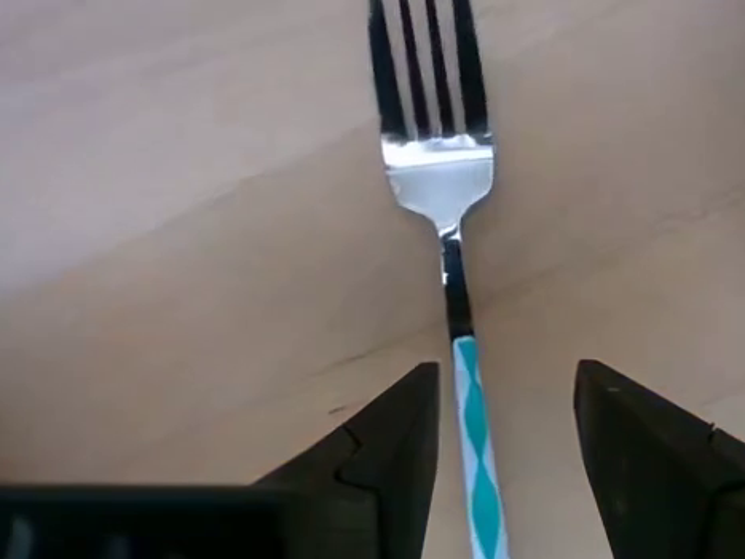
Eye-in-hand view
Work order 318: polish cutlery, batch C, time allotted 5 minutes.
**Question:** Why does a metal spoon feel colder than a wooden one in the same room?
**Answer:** Metal conducts heat away from your hand faster than wood does.

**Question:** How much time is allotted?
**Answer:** 5 minutes

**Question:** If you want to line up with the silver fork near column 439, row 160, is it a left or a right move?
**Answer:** left

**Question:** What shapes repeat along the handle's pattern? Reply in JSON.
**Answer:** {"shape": "diamond"}

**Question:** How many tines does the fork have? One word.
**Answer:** Four

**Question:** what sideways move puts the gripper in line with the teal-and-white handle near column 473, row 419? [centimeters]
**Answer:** 0.4 centimeters to the left

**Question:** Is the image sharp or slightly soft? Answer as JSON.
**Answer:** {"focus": "slightly soft"}

